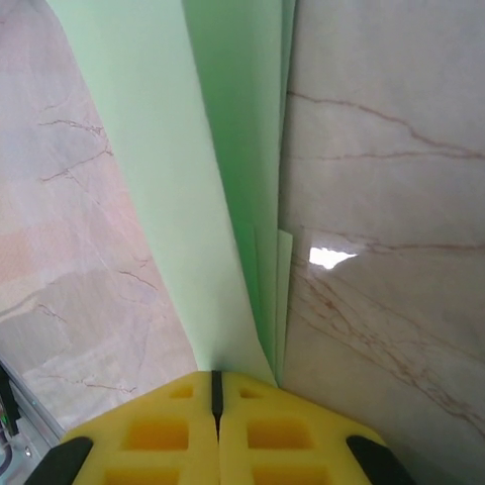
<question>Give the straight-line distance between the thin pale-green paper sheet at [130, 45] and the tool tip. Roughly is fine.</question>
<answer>8 centimeters</answer>
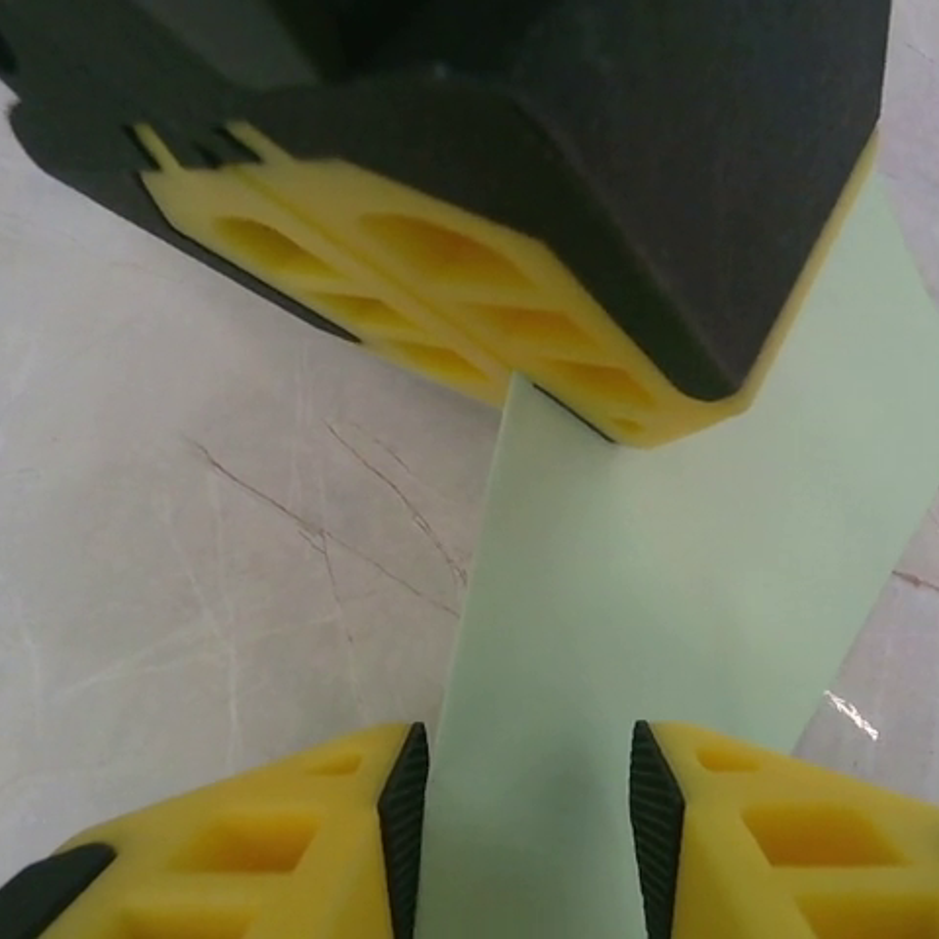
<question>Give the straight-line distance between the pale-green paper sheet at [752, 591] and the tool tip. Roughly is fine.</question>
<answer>7 centimeters</answer>
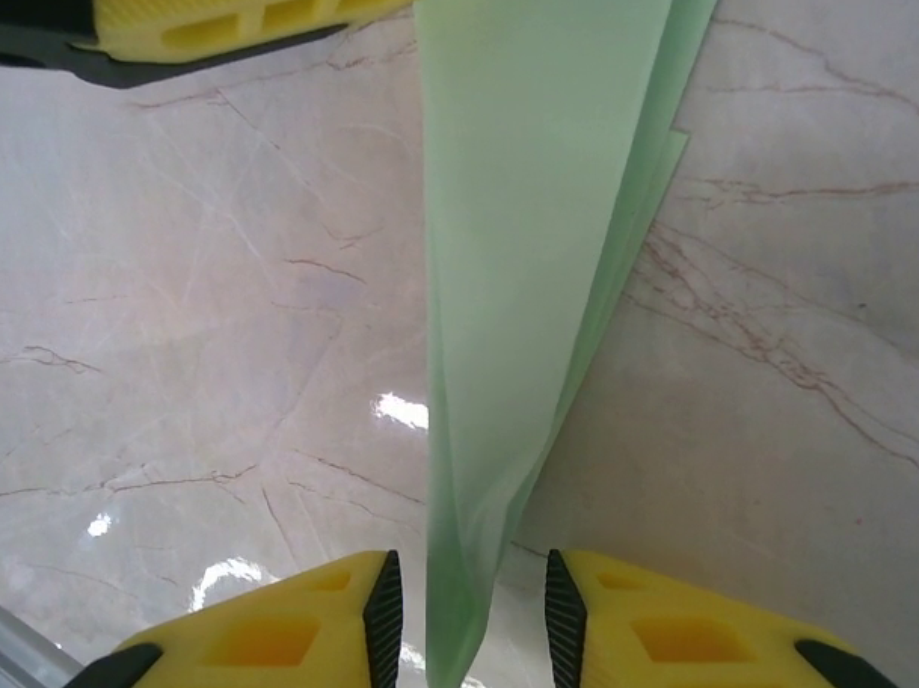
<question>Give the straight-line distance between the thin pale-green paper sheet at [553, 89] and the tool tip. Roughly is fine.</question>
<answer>7 centimeters</answer>
